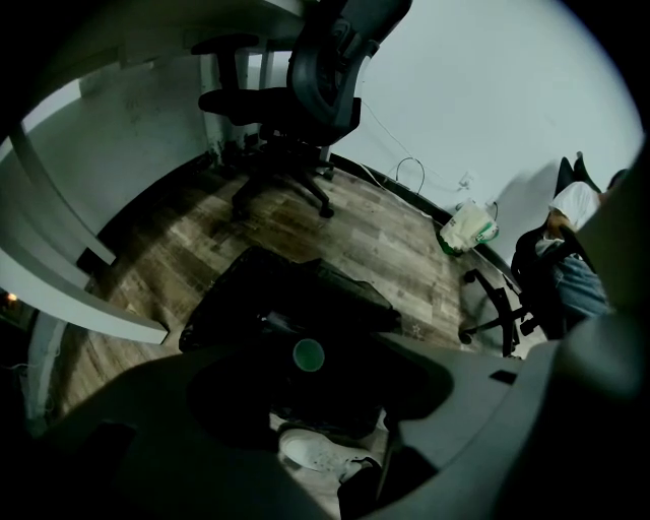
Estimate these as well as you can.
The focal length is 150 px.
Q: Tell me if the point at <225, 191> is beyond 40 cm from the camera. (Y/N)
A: Y
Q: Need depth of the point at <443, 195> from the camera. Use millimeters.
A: 853 mm
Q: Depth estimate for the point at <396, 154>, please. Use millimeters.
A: 806 mm
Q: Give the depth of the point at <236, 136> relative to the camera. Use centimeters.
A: 78.6 cm
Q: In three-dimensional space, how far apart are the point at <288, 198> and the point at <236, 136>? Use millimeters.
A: 669 mm
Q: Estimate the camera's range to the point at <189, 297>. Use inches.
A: 15.7 in
